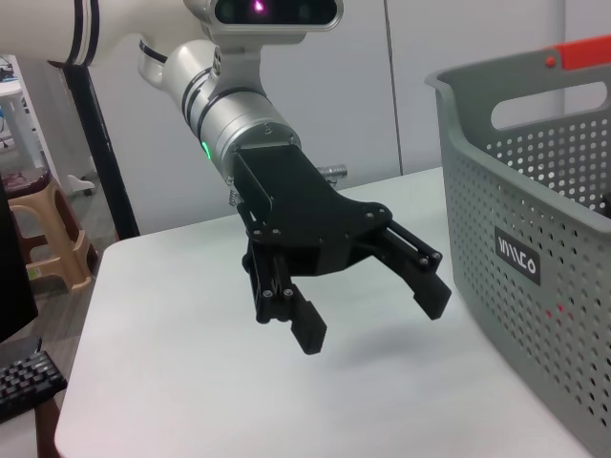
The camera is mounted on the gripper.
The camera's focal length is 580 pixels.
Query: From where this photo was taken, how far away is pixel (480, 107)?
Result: Around 49.5 centimetres.
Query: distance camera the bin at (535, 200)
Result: Somewhere near 31.9 centimetres.
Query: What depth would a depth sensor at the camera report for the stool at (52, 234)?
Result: Close to 214.9 centimetres.
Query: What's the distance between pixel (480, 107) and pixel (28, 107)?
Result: Approximately 317.3 centimetres.
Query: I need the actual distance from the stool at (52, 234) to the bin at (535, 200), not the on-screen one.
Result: They're about 212.2 centimetres apart.
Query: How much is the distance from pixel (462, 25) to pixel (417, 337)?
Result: The distance is about 47.1 centimetres.
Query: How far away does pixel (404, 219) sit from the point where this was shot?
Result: The camera is 68.3 centimetres from pixel (404, 219).
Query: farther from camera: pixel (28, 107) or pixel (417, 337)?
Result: The more distant is pixel (28, 107).
